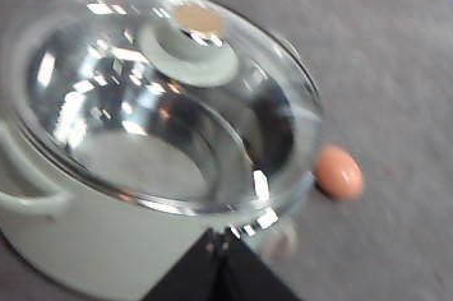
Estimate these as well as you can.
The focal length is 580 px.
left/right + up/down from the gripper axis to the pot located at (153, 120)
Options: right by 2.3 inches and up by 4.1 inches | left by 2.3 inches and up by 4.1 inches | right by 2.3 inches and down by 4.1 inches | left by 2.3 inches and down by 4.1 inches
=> left by 2.3 inches and down by 4.1 inches
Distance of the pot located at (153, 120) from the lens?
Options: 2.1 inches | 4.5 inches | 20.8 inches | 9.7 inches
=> 20.8 inches
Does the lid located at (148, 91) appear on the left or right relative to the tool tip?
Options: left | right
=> left
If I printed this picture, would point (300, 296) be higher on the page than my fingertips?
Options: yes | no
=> no
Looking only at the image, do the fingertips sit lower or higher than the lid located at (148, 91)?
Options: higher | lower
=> lower
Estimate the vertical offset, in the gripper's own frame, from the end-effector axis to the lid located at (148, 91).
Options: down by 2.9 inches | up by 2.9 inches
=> down by 2.9 inches
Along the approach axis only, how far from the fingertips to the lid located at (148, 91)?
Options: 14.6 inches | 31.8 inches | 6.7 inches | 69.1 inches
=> 14.6 inches
